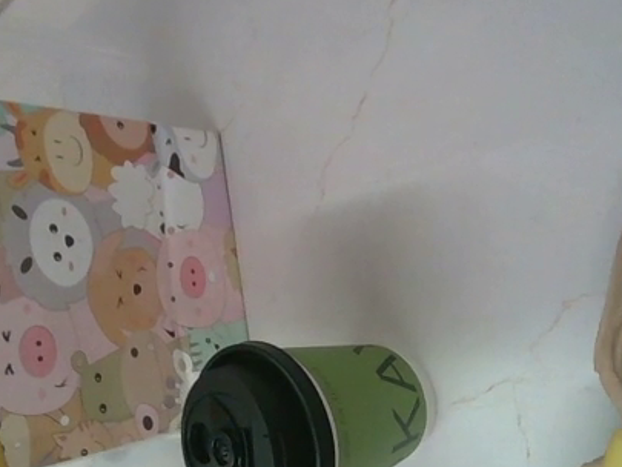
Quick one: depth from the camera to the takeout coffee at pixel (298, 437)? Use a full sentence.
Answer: The image puts the takeout coffee at pixel (298, 437) at a depth of 24.2 centimetres.
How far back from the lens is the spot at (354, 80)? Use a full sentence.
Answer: The depth at the spot at (354, 80) is 37.0 centimetres.
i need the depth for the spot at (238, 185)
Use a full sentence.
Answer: From where the picture was taken, the spot at (238, 185) is about 44.3 centimetres away.
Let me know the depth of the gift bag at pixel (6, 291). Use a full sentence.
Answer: The camera sees the gift bag at pixel (6, 291) at a depth of 30.8 centimetres.
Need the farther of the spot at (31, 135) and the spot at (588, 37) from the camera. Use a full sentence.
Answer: Between the spot at (588, 37) and the spot at (31, 135), the one that lies farther from the camera is the spot at (31, 135).
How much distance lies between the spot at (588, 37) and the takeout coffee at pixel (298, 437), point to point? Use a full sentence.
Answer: The spot at (588, 37) and the takeout coffee at pixel (298, 437) sit about 21.9 centimetres from each other.
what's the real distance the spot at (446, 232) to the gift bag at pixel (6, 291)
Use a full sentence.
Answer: Going straight from the spot at (446, 232) to the gift bag at pixel (6, 291) covers 23.4 centimetres.
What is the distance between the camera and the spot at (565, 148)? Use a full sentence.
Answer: In this image, the depth of the spot at (565, 148) is roughly 28.4 centimetres.
